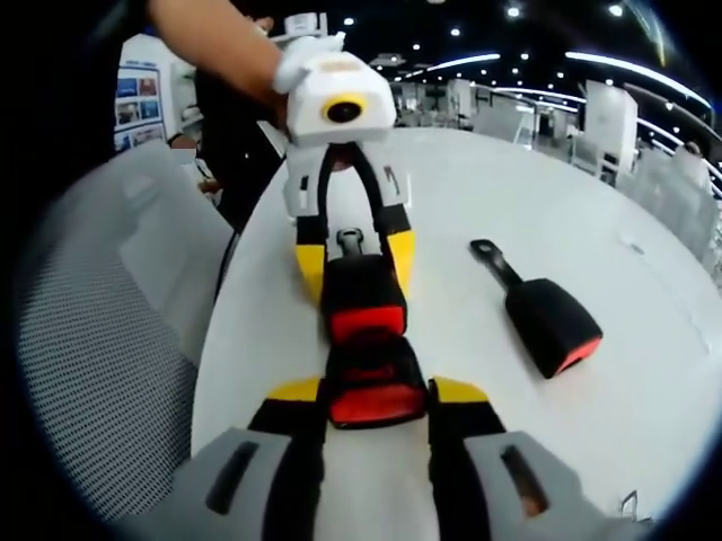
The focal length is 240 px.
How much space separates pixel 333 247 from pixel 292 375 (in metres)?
0.14

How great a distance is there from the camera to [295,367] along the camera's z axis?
142 mm

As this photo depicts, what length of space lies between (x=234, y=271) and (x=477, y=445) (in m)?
0.26

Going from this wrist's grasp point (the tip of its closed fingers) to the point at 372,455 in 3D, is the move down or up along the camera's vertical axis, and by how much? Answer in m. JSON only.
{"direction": "down", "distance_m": 0.031}

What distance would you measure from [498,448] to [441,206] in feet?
1.01

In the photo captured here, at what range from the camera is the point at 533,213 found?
29.5 centimetres

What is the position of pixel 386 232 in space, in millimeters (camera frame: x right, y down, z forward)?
(12, -32, 172)

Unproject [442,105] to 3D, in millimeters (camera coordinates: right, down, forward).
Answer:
(1840, -4282, 4652)

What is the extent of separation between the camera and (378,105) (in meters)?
0.12

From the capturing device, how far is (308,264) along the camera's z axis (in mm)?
167

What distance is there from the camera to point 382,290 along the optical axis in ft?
0.49

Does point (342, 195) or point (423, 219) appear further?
point (342, 195)

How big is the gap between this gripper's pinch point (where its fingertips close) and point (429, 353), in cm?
4.1

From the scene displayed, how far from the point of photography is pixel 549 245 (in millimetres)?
229

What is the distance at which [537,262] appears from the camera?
8.09 inches

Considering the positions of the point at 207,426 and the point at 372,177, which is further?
the point at 372,177

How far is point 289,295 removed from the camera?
0.639 ft

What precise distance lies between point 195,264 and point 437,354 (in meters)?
0.25

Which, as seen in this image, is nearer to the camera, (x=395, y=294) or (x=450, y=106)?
(x=395, y=294)

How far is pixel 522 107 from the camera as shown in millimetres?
3810

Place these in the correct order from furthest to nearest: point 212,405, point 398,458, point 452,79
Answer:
point 452,79, point 212,405, point 398,458

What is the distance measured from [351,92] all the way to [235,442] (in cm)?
17.3

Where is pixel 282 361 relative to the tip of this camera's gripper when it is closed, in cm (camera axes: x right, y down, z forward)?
(-6.2, -0.5, 2.0)

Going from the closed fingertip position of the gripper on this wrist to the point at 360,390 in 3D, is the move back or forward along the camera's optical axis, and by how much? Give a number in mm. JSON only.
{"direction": "back", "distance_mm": 26}

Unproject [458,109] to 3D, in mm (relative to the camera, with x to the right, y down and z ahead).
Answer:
(2186, -4078, 4508)

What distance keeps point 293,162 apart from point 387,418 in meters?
0.18

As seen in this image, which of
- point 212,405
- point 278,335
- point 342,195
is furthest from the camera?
point 342,195
